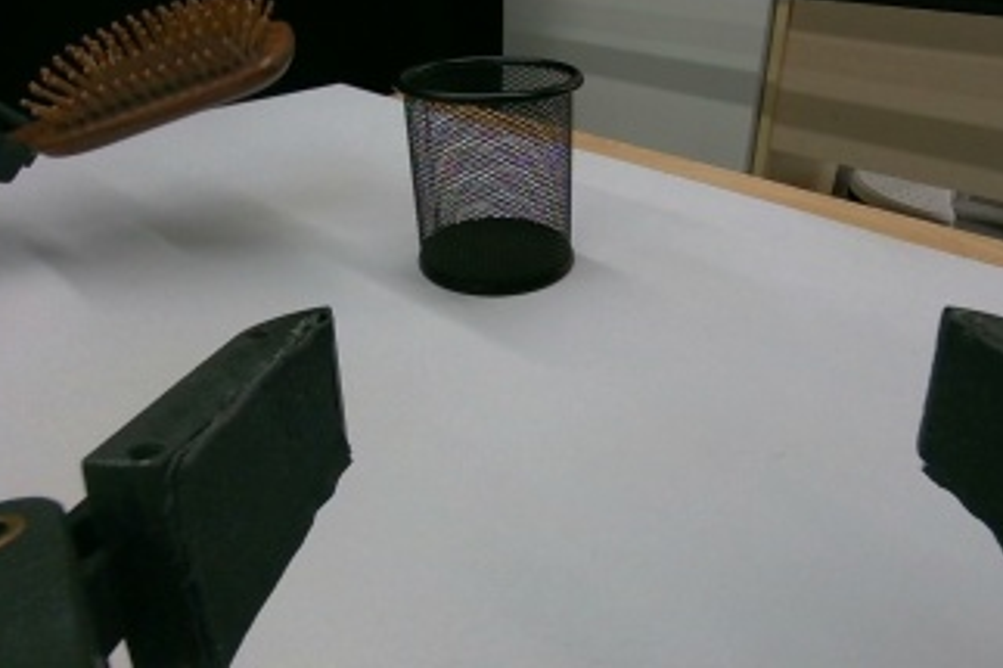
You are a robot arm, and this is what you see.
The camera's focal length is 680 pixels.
What's the minimum gripper opening that fits around the cup at pixel x=489, y=104?
74 mm

If you measured from the camera, would the hairbrush at pixel x=197, y=54 or the cup at pixel x=489, y=104 be closer?
the cup

I'd like to know the distance between the cup at pixel x=489, y=104 and the hairbrush at pixel x=197, y=54.
163 mm

